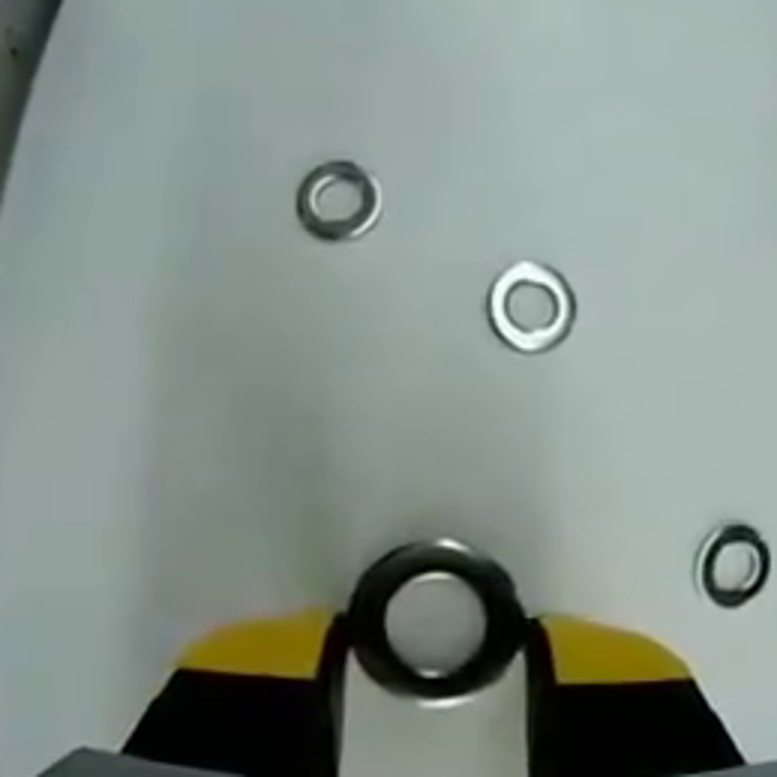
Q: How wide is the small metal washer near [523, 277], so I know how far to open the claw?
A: That'd be about 2 cm.
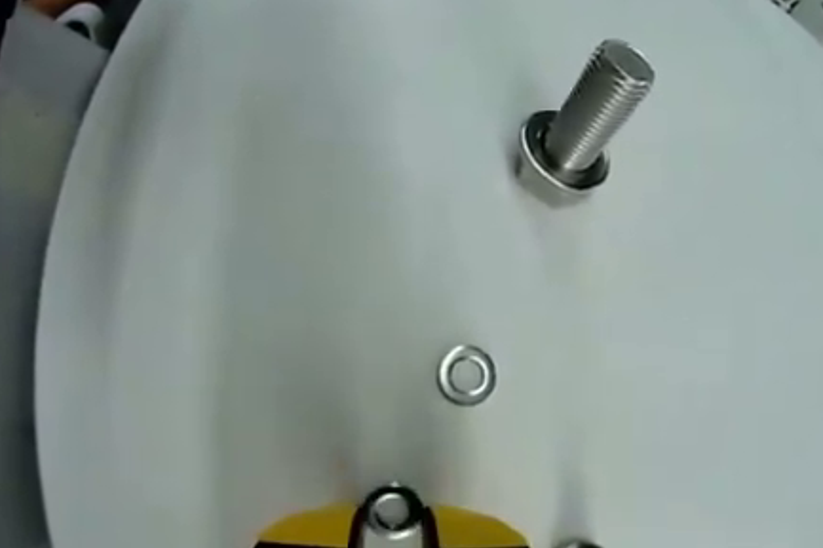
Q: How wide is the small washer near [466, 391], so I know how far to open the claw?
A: That'd be about 2 cm.
